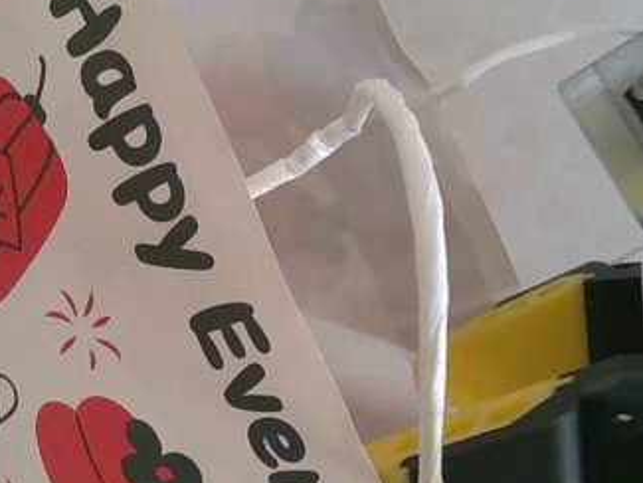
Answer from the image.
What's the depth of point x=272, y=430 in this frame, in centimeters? Approximately 17.4 cm.
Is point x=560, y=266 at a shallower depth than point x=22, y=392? No
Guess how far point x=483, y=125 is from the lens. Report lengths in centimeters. Around 62.8 cm.
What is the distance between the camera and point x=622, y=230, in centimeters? It's about 60.1 cm away.
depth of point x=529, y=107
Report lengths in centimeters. Estimated at 61.0 cm.
